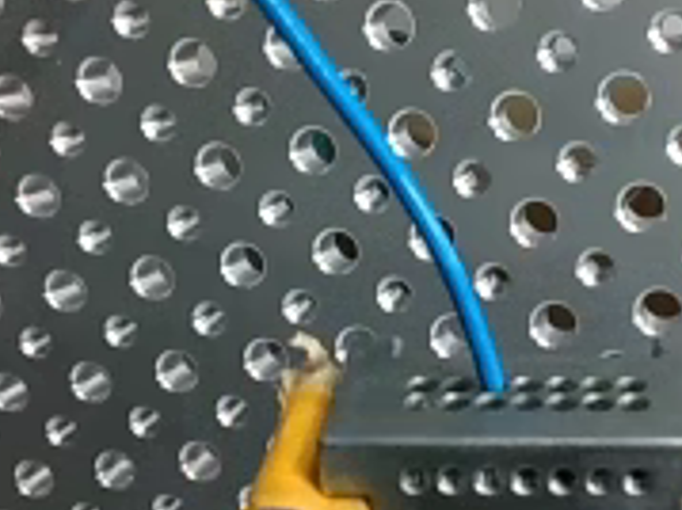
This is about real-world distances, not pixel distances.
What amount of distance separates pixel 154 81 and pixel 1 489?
0.100m

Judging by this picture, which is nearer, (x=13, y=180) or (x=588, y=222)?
(x=588, y=222)

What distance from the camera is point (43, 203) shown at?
0.804ft

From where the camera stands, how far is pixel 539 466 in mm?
112

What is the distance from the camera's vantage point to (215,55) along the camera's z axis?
22.3 centimetres

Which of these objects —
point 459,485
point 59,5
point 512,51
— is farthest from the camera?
point 59,5

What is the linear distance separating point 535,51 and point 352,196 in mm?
45

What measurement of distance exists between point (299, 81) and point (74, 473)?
0.334ft

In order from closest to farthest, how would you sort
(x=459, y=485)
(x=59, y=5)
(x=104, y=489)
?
(x=459, y=485) < (x=59, y=5) < (x=104, y=489)

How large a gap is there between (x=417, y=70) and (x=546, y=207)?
3.5 centimetres

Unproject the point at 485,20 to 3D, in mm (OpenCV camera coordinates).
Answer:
(26, -42, 204)

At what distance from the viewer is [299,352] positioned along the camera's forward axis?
23.4cm

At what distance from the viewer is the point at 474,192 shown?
0.213m

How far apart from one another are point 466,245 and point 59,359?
0.093 metres

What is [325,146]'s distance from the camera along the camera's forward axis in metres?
0.224

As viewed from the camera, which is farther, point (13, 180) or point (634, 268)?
point (13, 180)

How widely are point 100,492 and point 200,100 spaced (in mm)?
90

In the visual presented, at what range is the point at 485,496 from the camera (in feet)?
0.373

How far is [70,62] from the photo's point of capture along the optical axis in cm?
23.4

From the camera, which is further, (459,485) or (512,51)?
(512,51)

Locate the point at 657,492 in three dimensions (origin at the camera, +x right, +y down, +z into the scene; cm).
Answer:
(3.1, 2.4, 11.0)

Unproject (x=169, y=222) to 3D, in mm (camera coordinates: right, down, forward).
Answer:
(-34, -6, 235)

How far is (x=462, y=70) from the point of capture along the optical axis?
21.0cm
